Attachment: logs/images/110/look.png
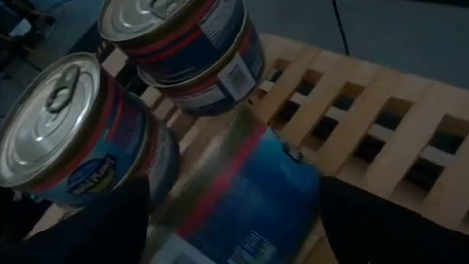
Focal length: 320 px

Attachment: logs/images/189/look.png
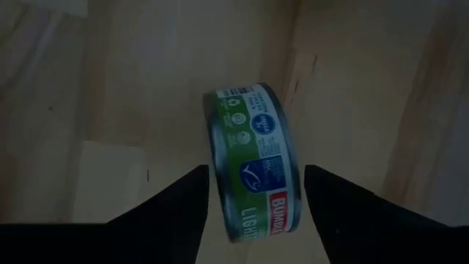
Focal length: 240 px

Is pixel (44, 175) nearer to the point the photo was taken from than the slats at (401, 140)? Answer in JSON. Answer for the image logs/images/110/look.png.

{"answer": true}

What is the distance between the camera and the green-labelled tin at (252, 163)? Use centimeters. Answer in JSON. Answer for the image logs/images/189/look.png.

{"answer_cm": 9.7}

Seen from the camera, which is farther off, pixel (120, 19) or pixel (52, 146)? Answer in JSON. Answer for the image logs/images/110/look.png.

{"answer": "pixel (120, 19)"}

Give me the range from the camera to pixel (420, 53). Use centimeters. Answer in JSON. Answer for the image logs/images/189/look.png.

{"answer_cm": 19.9}

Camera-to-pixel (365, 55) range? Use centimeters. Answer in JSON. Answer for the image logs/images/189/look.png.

{"answer_cm": 19.0}

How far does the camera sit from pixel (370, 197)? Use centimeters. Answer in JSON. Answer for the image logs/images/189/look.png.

{"answer_cm": 7.2}

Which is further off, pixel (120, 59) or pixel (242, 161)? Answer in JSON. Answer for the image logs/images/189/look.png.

{"answer": "pixel (120, 59)"}

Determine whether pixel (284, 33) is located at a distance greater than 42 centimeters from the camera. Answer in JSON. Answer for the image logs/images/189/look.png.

{"answer": false}

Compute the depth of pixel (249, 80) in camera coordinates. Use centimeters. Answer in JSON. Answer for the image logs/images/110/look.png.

{"answer_cm": 21.4}

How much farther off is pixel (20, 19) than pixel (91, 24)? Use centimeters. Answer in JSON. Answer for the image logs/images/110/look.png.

{"answer_cm": 50.2}

